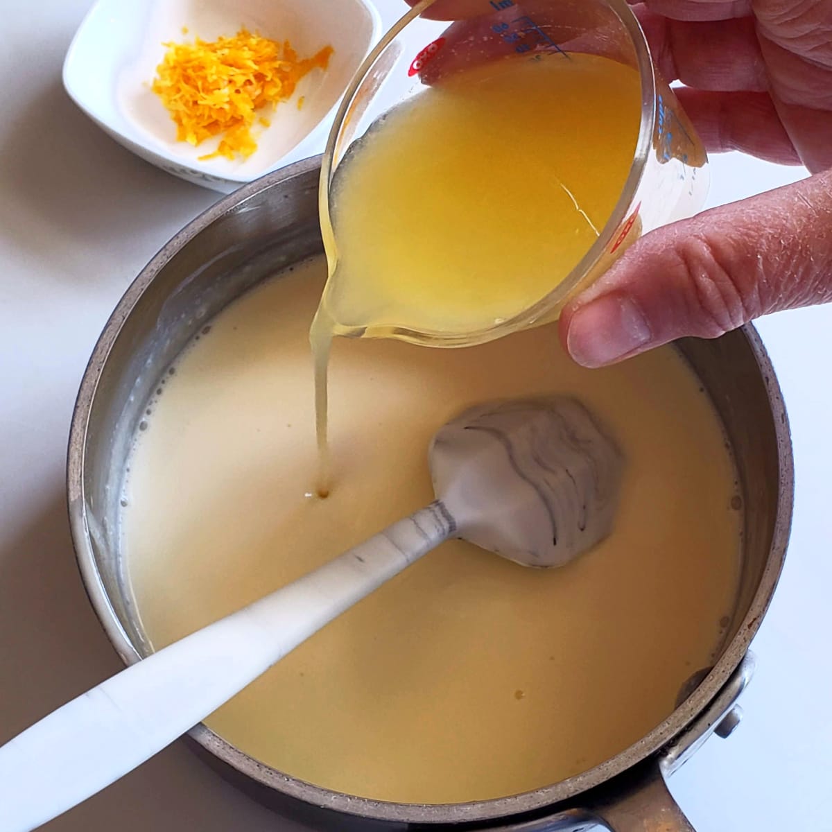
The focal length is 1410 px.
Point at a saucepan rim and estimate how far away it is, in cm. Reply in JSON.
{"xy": [351, 800], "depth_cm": 28.2}
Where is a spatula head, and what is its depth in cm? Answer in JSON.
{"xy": [529, 478], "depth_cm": 35.2}
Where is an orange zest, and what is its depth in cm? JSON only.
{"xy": [229, 87], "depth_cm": 40.4}
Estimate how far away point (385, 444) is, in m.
0.38
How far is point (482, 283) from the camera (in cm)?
29.6
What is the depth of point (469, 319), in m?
0.29
